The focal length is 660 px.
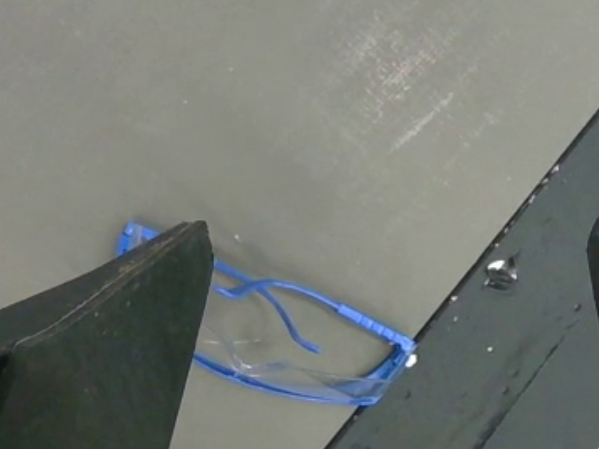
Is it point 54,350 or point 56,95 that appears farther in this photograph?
point 56,95

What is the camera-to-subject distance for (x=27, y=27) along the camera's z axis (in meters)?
0.326

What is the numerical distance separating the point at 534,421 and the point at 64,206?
0.259 m

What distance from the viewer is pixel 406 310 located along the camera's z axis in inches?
13.47

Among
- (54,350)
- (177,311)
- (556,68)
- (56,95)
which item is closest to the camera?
(54,350)

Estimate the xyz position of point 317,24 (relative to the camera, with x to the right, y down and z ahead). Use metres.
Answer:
(0.009, -0.106, 0.341)

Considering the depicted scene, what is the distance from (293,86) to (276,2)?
1.79 inches

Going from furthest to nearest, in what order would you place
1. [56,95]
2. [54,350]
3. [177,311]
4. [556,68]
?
[556,68] → [56,95] → [177,311] → [54,350]

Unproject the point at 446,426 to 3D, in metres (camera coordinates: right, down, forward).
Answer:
(0.076, 0.103, 0.340)

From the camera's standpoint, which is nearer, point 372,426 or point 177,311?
point 177,311

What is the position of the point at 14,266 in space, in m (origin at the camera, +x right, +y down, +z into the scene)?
(-0.129, 0.018, 0.324)

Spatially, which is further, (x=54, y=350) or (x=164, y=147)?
(x=164, y=147)

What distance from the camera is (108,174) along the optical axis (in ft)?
1.079

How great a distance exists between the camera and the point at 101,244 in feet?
1.076

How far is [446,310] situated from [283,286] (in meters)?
0.086

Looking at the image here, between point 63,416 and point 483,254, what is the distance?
0.286 metres

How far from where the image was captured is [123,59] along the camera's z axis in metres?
0.331

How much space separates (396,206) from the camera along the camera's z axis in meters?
0.343

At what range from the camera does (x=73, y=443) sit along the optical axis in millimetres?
97

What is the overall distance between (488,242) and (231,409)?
0.508 feet

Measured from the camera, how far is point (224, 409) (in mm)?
332

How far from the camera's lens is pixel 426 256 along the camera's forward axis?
0.344 meters

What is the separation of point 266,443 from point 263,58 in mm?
190
